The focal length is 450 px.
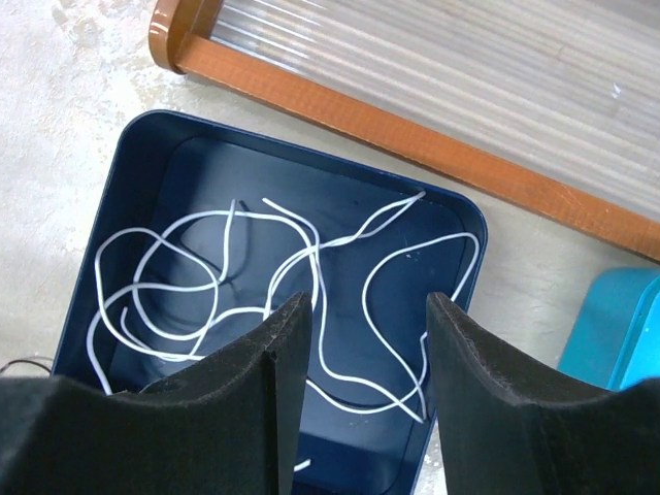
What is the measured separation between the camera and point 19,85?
0.947ft

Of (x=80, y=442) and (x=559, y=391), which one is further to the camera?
(x=559, y=391)

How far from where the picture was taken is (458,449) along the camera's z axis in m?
0.09

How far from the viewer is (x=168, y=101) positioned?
28.1 centimetres

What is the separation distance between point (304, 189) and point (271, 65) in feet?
0.23

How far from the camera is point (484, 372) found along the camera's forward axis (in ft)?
0.26

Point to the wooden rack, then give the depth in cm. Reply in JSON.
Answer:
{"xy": [423, 153], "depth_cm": 24.3}

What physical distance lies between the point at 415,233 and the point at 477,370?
190 millimetres

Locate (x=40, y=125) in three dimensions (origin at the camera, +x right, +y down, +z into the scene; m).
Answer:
(-0.174, -0.074, 0.287)

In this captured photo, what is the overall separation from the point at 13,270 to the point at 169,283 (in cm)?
9.6

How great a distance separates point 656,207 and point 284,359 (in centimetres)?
26.3

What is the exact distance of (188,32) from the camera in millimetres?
253

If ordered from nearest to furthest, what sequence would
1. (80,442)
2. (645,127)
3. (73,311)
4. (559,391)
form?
(80,442) → (559,391) → (73,311) → (645,127)

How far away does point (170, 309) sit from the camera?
0.28m

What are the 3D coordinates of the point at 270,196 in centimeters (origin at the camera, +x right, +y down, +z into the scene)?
(-3.5, -3.0, 27.2)

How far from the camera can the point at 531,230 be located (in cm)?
26.2

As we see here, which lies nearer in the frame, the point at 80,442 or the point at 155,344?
the point at 80,442

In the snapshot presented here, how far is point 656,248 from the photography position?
0.762 feet
